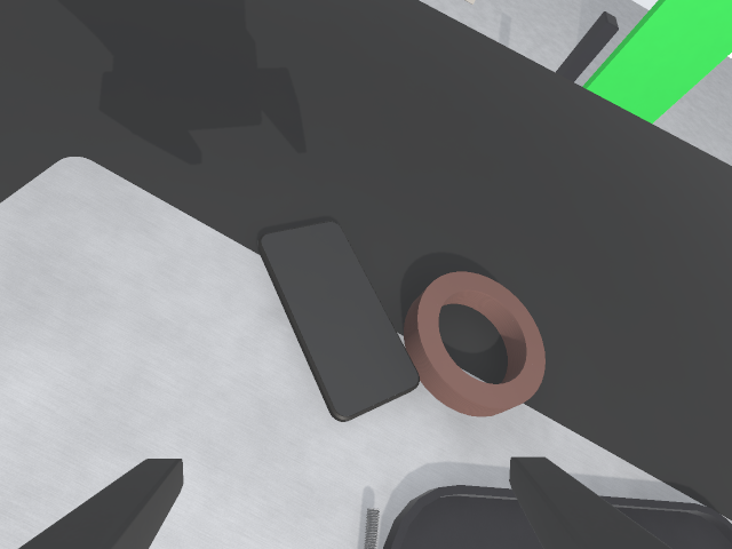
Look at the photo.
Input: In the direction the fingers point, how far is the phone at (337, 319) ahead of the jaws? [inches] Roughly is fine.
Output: Approximately 9 in.
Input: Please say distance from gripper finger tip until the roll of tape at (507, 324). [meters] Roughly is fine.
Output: Approximately 0.30 m.
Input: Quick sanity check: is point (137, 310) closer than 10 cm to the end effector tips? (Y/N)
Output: N.
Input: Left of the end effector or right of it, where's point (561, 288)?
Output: Right.
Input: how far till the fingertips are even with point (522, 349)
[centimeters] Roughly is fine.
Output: Approximately 25 cm.
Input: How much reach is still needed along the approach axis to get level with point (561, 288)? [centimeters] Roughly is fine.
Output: Approximately 33 cm.
